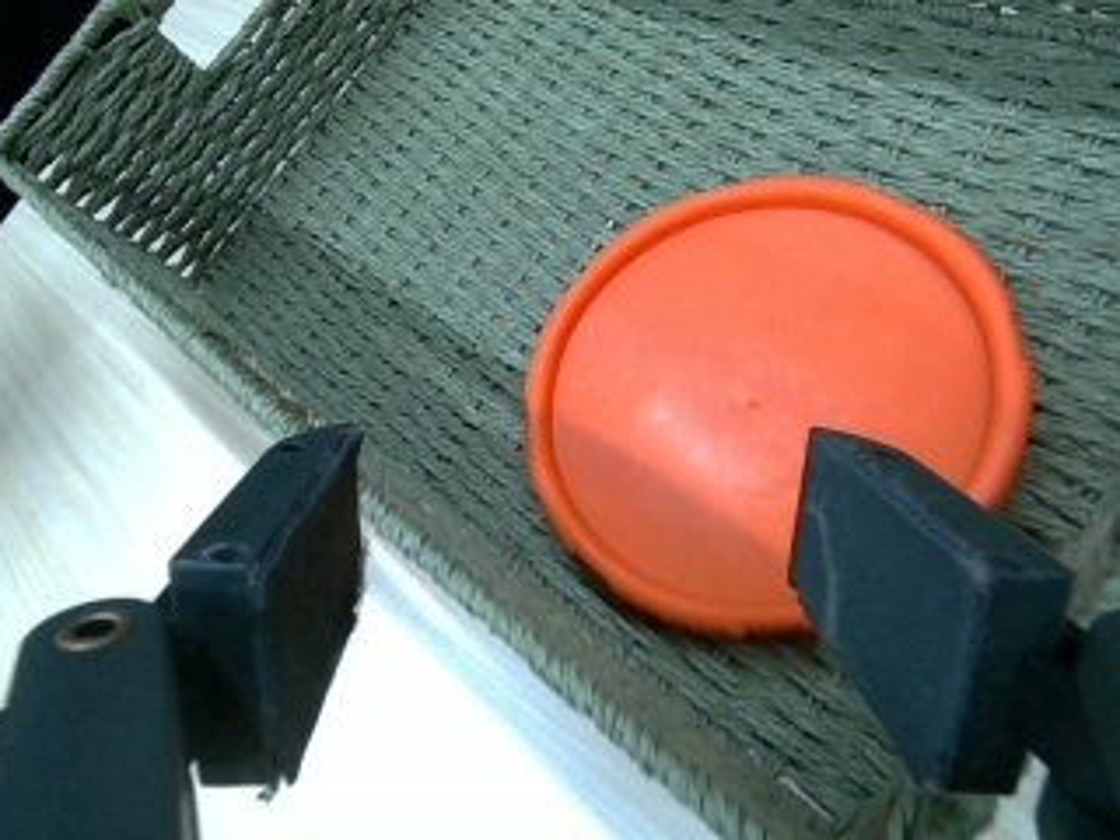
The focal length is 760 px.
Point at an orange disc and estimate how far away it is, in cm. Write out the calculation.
Position in the image: (768, 386)
Edge pixels: (559, 535), (978, 255)
Size in pixels = sqrt((978 - 559)^2 + (535 - 255)^2) = 504 px
Actual size ≈ 15.0 cm
Distance = focal length * actual size / size in pixels = 760 * 15.0 / 504 = 22.6 cm
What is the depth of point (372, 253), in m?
0.36
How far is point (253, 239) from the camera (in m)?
0.39
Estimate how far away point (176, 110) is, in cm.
34.5
